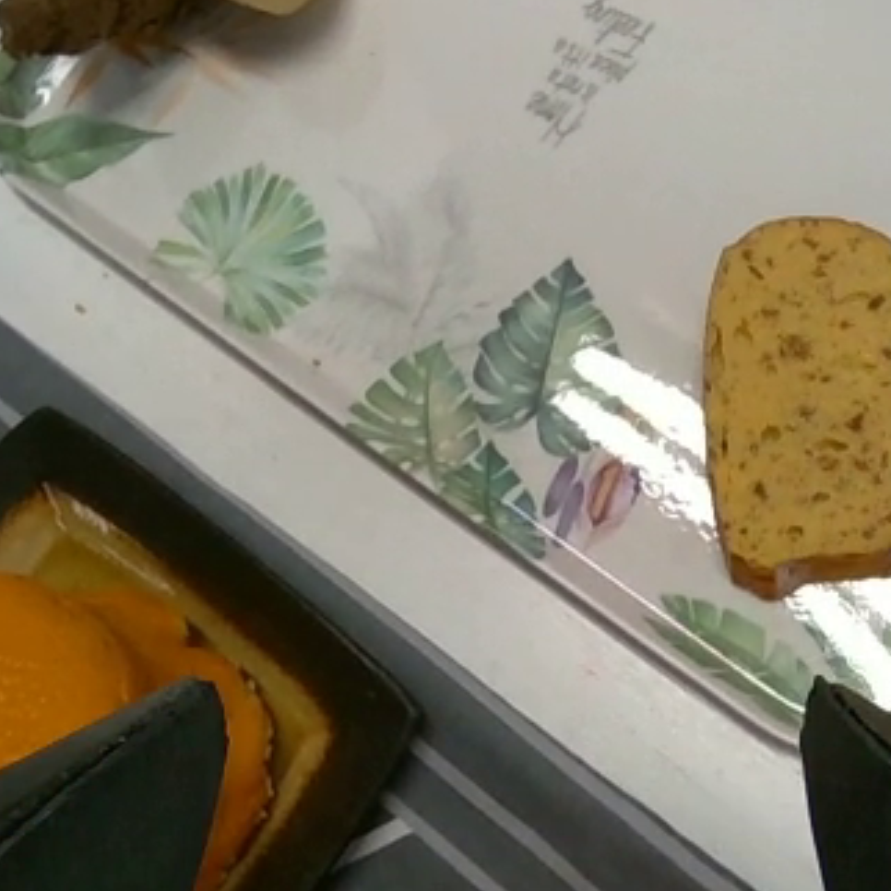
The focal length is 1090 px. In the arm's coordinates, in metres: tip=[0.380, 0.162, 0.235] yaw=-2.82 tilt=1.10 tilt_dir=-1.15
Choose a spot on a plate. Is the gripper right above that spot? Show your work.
Plate: at (53, 507)
Going straight down, the gripper lands at: (653, 771)
Offset right in the image: about -0.217 m
Offset up in the image: about 0.093 m
Image right, in the arm's axes = (cos(yaw), sin(yaw)) = (cos(-2.82), sin(-2.82)) = (-0.949, -0.316)
Image up, in the arm's axes = (-sin(yaw), cos(yaw)) = (0.316, -0.949)
Move = offset right * image right + offset up * image up = -0.217 * (-0.949, -0.316) + 0.093 * (0.316, -0.949) = (0.235, -0.020) m
Target = tip + move = (0.380, 0.162) + (0.235, -0.020) = (0.615, 0.142) m
Length of the move = sqrt(0.235^2 + (-0.020)^2) = 0.236 m
Lined up (within 0.02 m)? 0.236 >= 0.02, so no
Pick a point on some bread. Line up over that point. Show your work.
Bread: at (837, 388)
Going straight down, the gripper lands at: (653, 771)
Offset right in the image: about 0.061 m
Offset up in the image: about 0.117 m
Image right, in the arm's axes = (cos(yaw), sin(yaw)) = (cos(-2.82), sin(-2.82)) = (-0.949, -0.316)
Image up, in the arm's axes = (-sin(yaw), cos(yaw)) = (0.316, -0.949)
Move = offset right * image right + offset up * image up = 0.061 * (-0.949, -0.316) + 0.117 * (0.316, -0.949) = (-0.021, -0.130) m
Target = tip + move = (0.380, 0.162) + (-0.021, -0.130) = (0.359, 0.032) m
Length of the move = sqrt((-0.021)^2 + (-0.130)^2) = 0.132 m
Lined up before the move (within 0.02 m)? 0.132 >= 0.02, so no
